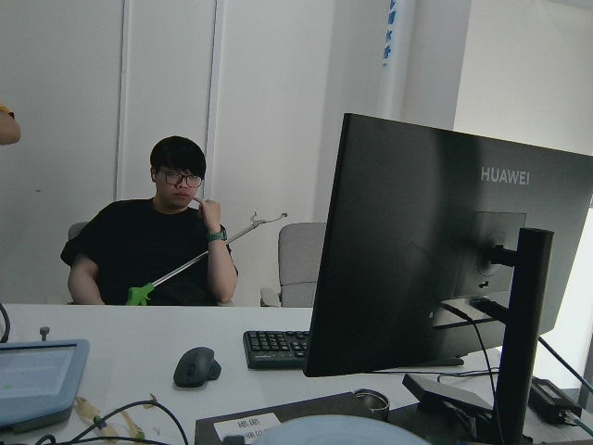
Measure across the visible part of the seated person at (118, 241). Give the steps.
True size ≈ 56.1 cm
Edges: (61, 257), (220, 215)
Size in pixels = sqrt((220 - 61)^2 + (257 - 215)^2) = 164 px
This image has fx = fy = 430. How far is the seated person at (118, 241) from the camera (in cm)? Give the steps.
Distance from the camera = focal length * true size / size in pixels = 430 * 56.1 / 164 = 147.1 cm
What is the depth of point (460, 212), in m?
0.554
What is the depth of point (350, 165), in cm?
46.6
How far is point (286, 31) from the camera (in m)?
2.201
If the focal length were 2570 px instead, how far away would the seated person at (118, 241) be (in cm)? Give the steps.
Distance from the camera = focal length * true size / size in pixels = 2570 * 56.1 / 164 = 879.1 cm
